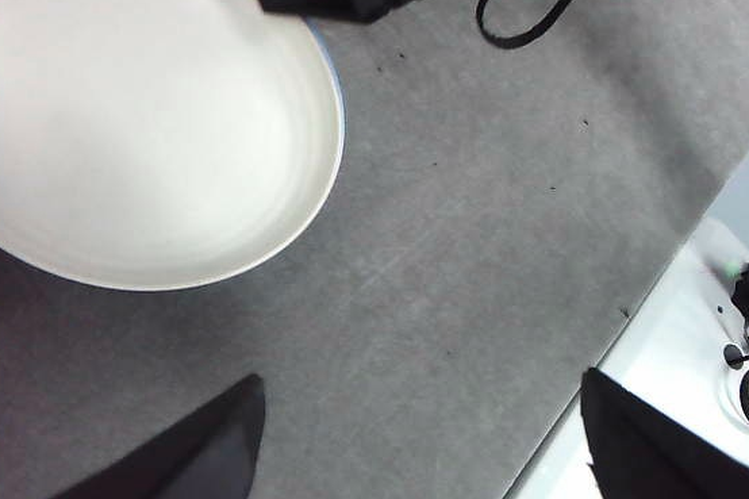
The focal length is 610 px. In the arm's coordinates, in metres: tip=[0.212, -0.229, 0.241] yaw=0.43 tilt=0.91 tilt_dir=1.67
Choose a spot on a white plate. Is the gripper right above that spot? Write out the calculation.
White plate: at (164, 118)
Going straight down, the gripper lands at: (259, 494)
Gap right in the image ≈ -0.077 m
Gap up in the image ≈ 0.176 m
Image right, in the arm's axes = (cos(yaw), sin(yaw)) = (cos(0.43), sin(0.43)) = (0.909, 0.417)
Image up, in the arm's axes = (-sin(yaw), cos(yaw)) = (-0.417, 0.909)
Move = gap right * image right + gap up * image up = -0.077 * (0.909, 0.417) + 0.176 * (-0.417, 0.909) = (-0.143, 0.128) m
New position = tip + move = (0.212, -0.229) + (-0.143, 0.128) = (0.069, -0.101) m
Length of the move = sqrt((-0.143)^2 + 0.128^2) = 0.192 m
Lined up (within 0.02 m)? 0.192 >= 0.02, so no
